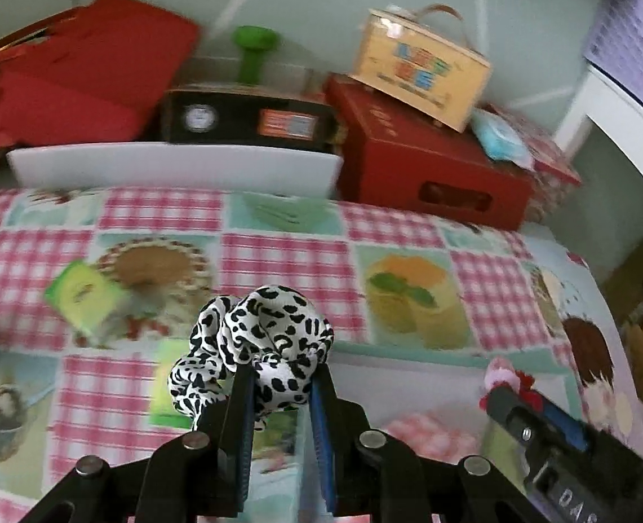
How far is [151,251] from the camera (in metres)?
0.28

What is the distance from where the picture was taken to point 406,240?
1.202 feet

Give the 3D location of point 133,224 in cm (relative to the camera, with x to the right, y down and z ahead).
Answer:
(-17.3, -3.7, 28.8)

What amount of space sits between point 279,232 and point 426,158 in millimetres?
248

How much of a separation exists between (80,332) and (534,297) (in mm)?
486

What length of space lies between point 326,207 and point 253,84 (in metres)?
0.34

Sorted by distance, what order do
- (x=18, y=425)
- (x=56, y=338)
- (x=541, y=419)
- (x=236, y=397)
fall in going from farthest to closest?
(x=56, y=338) > (x=18, y=425) > (x=541, y=419) > (x=236, y=397)

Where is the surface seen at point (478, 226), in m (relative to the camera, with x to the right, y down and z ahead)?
(0.215, -0.050, 0.439)

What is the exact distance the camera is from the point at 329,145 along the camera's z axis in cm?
39.0

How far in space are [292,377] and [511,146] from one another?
0.55 m

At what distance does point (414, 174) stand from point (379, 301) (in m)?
0.22

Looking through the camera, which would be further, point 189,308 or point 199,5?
point 199,5

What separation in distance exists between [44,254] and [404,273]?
348 mm

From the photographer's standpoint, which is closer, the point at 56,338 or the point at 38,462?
the point at 38,462

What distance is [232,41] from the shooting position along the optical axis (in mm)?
506

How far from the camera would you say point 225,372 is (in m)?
0.12

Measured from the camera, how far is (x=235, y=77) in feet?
1.81

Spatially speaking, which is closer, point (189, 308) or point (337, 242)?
point (189, 308)

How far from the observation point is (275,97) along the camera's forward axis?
336mm

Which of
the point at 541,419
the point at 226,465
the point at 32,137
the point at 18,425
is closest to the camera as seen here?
the point at 226,465

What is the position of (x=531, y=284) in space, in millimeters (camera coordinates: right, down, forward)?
(275, 25, 391)

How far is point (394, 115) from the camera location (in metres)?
0.49

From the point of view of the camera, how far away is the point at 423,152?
17.34 inches
